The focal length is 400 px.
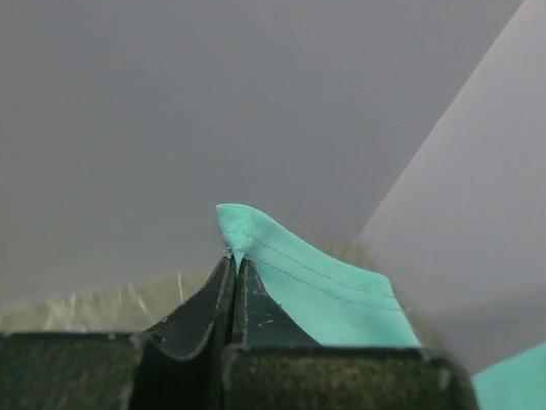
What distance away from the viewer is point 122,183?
51.7 cm

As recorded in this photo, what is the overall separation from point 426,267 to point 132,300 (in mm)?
627

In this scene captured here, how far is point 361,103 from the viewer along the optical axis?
671 millimetres

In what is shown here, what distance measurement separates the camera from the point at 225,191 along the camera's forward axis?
63.7cm

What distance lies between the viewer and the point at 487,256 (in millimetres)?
796

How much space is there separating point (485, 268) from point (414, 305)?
0.18 m

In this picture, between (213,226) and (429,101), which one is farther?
(429,101)

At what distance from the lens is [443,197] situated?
0.86m

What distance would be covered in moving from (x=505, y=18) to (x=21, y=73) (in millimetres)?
765

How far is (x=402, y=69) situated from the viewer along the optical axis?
668mm

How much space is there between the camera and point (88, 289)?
0.62 metres

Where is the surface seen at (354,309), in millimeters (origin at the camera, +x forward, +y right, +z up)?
(194, 40, -51)

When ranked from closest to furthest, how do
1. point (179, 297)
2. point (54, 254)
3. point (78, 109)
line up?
point (78, 109) → point (54, 254) → point (179, 297)

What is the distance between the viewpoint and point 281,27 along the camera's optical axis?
1.606ft

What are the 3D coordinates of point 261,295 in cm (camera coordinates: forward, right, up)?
(10.5, -0.3, -2.4)

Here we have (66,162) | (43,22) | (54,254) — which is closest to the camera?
(43,22)

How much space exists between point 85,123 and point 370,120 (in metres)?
0.48

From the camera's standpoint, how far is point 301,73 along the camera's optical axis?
1.826ft

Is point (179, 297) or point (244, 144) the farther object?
point (179, 297)

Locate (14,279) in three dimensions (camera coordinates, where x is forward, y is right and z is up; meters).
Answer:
(0.524, -0.352, -0.101)

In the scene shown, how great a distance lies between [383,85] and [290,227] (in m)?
0.32

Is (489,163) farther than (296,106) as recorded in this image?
Yes

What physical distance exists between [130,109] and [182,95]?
6.4 cm
